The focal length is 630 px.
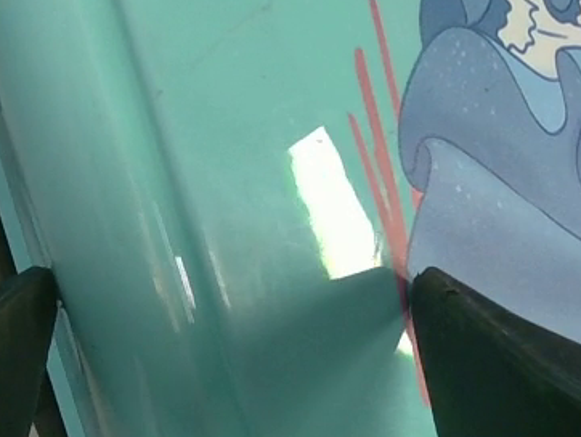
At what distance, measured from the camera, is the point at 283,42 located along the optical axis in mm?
142

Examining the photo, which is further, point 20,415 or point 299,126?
point 299,126

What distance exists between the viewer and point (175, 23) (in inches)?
5.12

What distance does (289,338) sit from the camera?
0.448ft

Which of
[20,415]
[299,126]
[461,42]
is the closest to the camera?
[20,415]

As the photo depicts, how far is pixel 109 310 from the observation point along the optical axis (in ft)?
0.410

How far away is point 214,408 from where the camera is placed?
127 millimetres

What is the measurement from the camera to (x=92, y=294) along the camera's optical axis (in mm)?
125

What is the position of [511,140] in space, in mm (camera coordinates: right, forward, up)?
(60, 173, 21)

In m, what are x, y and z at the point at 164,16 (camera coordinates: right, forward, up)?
(-0.027, 0.129, 0.042)

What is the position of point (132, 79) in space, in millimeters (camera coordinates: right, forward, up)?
(-32, 124, 28)

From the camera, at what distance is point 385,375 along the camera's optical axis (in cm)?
14.9

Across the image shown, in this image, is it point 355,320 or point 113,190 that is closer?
point 113,190

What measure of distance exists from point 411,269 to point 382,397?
0.102ft

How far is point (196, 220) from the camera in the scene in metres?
0.127

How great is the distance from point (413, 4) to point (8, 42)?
100mm

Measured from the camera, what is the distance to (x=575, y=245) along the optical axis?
7.10 inches

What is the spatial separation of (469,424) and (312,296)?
42 millimetres

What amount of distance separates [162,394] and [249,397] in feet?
0.059

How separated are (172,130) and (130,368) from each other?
49 millimetres

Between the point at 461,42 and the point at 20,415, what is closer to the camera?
the point at 20,415

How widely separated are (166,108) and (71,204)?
2.7 centimetres

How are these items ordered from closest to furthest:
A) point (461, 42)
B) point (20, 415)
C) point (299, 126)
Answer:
point (20, 415), point (299, 126), point (461, 42)
